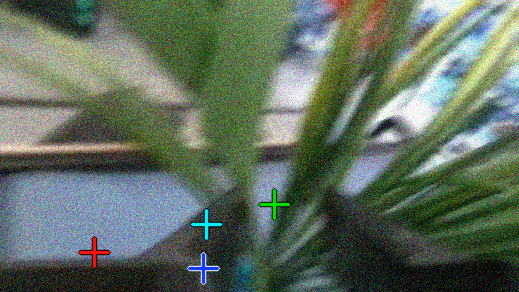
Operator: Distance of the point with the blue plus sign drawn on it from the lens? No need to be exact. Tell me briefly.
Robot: It's roughly 2 in from the lens.
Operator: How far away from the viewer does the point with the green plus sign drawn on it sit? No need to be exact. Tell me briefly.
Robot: I'd say 15 in.
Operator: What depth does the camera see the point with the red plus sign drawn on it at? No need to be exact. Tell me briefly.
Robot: Depth: 9 in.
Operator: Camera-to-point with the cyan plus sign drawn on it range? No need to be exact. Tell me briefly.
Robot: Looks like 3 in.
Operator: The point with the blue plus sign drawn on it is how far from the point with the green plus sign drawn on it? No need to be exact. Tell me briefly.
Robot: About 13 in, straight-line.
